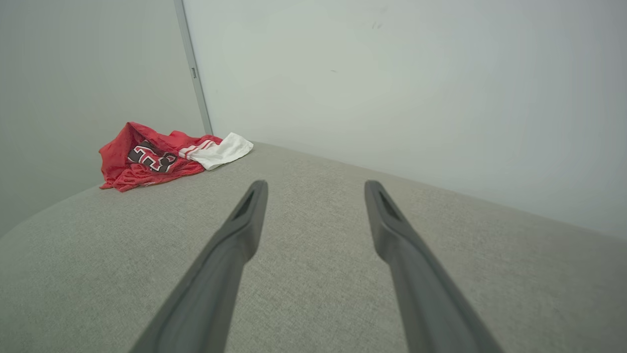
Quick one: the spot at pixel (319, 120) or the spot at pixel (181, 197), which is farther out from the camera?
the spot at pixel (319, 120)
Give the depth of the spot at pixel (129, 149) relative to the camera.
roughly 416 mm
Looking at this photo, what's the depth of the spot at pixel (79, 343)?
roughly 206 mm
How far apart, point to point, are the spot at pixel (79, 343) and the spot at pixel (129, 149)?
roughly 310 mm
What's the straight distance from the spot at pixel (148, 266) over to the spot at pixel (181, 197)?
roughly 132 mm
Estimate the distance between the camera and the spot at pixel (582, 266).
roughly 239 mm
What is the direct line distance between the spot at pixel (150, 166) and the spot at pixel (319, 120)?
roughly 420 mm
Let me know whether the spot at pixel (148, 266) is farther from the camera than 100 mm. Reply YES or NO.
YES
